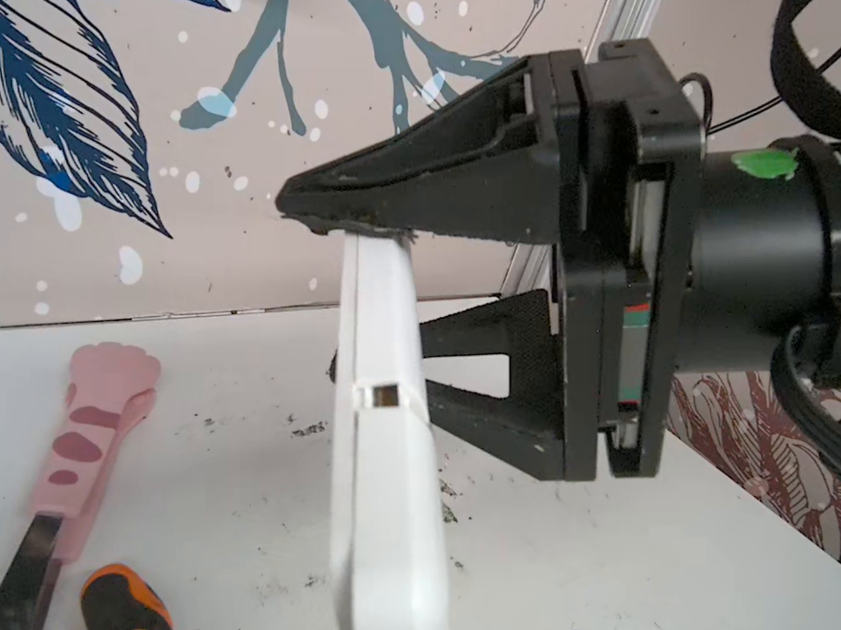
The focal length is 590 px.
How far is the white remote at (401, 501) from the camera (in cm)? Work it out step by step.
Real size ≈ 1.8 cm
Opposite edges: (330, 507), (441, 498)
Apparent size = sqrt((441 - 330)^2 + (507 - 498)^2) = 111 px
Distance from the camera = focal length * real size / apparent size = 590 * 1.8 / 111 = 9.6 cm
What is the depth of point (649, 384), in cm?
15.0
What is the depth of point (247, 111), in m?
0.460
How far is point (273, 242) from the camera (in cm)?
52.5
